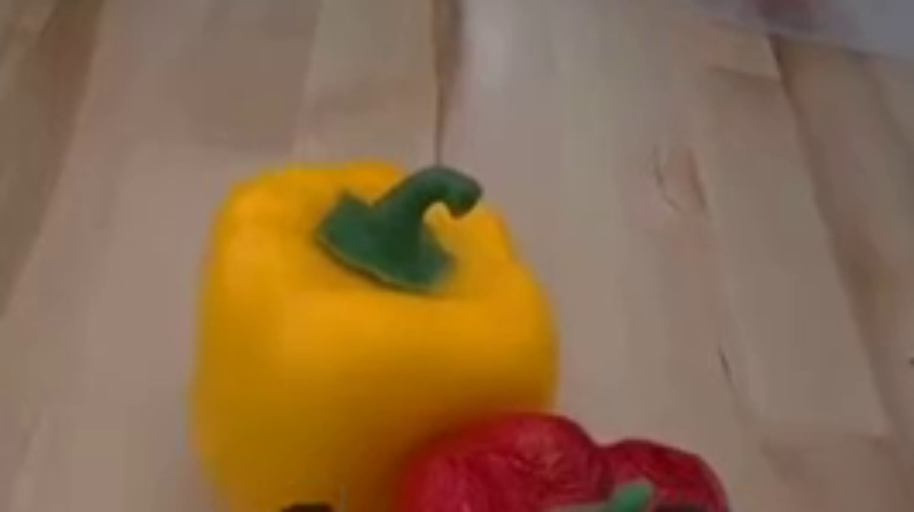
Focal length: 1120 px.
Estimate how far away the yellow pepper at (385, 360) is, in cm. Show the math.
True span ≈ 6.9 cm
Endpoints: (197, 360), (554, 360)
Span in the image = 554 − 197 = 357 px
Depth = focal length × true span / span in the image = 1120 × 6.9 / 357 = 21.6 cm
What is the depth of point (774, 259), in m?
0.360
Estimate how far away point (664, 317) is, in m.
0.331
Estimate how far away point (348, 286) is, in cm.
20.8
